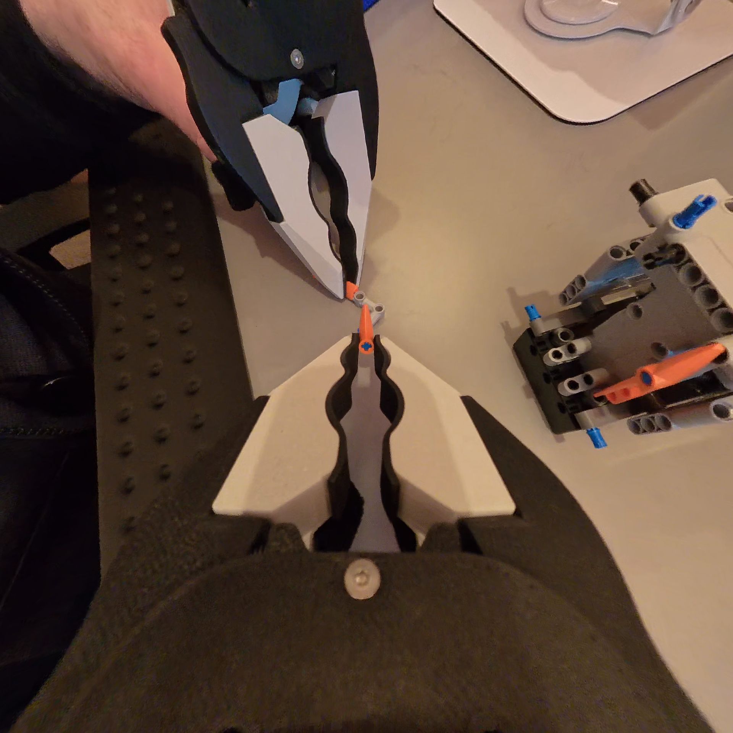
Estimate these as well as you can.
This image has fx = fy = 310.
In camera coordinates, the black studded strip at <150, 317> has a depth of 208 millimeters.
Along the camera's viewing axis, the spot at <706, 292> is 92 millimeters out.
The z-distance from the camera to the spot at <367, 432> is 185 millimeters.
